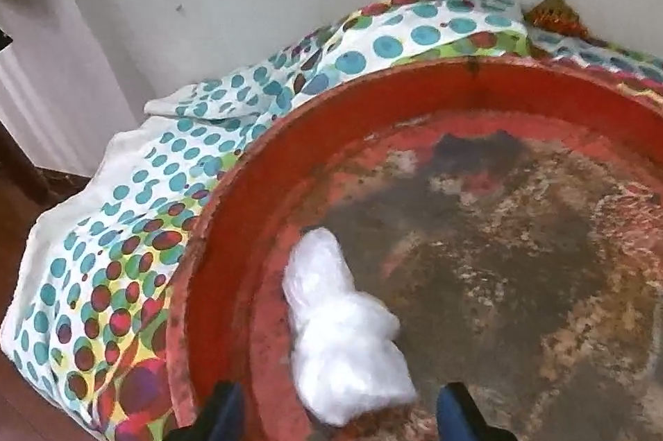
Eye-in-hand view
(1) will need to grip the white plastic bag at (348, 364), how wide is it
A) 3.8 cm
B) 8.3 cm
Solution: A
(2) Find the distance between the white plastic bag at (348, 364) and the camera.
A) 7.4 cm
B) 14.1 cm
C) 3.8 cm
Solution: B
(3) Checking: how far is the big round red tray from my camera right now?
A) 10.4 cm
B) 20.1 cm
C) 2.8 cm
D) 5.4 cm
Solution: B
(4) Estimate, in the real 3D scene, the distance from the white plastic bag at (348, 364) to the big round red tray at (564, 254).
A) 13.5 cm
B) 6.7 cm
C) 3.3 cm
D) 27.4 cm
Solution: A
